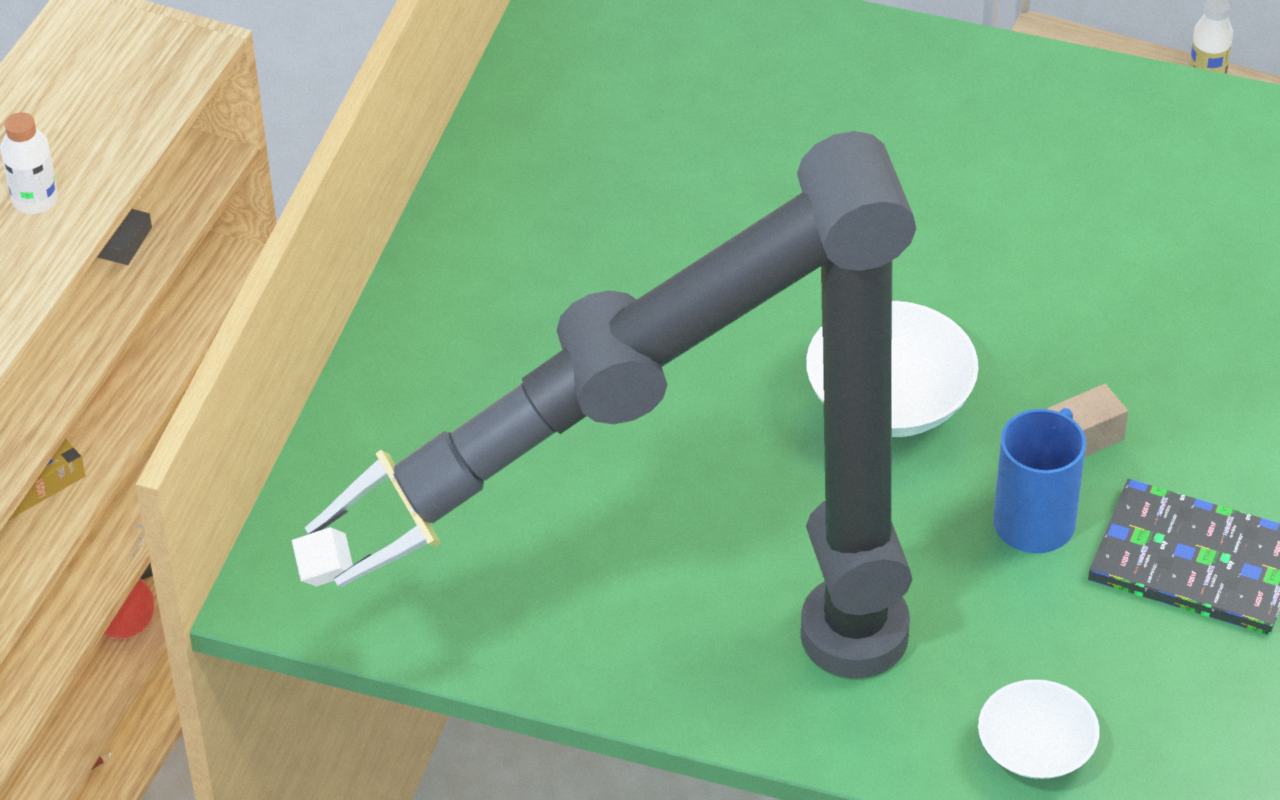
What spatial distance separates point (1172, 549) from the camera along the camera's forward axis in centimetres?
319.2

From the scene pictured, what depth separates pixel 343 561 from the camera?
2.879m

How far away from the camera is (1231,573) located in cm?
317.3

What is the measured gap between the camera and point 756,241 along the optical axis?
2742 millimetres

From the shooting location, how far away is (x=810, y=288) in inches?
135.29

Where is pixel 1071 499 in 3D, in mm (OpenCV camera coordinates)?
(392, 90, 3170)

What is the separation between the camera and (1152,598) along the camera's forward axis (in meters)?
3.172

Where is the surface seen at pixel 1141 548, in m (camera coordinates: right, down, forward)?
(0.459, 0.136, 3.194)

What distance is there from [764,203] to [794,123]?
0.120 meters

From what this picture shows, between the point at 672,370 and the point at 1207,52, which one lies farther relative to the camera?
the point at 1207,52

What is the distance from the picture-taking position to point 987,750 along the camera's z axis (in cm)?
303.0

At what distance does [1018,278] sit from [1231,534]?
38.0cm

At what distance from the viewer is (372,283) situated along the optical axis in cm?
344.9

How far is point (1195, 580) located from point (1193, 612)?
0.029 m

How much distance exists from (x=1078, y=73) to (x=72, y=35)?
1070mm

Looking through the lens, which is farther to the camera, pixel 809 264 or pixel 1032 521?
pixel 1032 521

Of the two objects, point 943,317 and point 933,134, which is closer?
point 943,317
